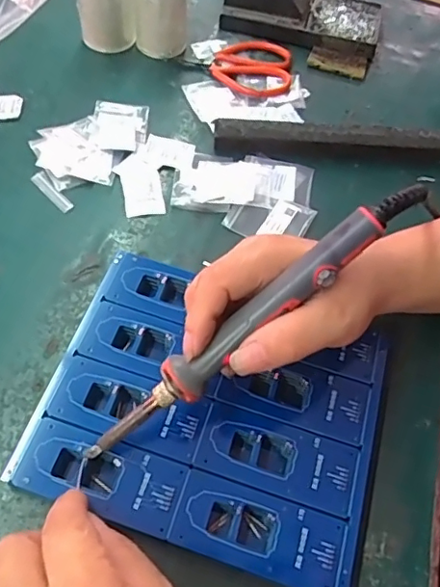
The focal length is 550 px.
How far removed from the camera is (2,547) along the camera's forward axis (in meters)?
0.252

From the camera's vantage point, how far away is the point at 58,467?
0.311m

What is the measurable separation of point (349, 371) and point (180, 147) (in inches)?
9.19

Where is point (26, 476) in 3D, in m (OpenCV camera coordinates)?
(-0.106, 0.099, 0.306)

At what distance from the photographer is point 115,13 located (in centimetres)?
50.5

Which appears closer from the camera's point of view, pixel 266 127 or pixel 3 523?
pixel 3 523

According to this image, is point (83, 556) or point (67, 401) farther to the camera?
point (67, 401)

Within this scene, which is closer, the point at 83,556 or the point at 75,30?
the point at 83,556

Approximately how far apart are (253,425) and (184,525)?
0.222ft

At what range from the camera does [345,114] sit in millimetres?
497

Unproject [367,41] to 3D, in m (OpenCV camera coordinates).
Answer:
(0.148, -0.253, 0.548)

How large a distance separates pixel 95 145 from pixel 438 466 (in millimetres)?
345

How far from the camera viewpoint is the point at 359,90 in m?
0.517

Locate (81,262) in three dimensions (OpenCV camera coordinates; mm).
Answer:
(-101, -23, 402)

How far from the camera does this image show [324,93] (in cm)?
51.5

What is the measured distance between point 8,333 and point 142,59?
0.308 metres

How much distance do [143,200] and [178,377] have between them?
0.188 meters

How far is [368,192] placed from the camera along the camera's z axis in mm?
481

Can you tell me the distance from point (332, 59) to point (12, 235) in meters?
0.347

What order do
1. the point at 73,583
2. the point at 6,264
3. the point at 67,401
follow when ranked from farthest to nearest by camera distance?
the point at 6,264, the point at 67,401, the point at 73,583

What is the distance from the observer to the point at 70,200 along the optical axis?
0.429 m

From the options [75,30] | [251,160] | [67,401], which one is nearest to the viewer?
[67,401]

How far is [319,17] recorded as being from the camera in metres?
0.559
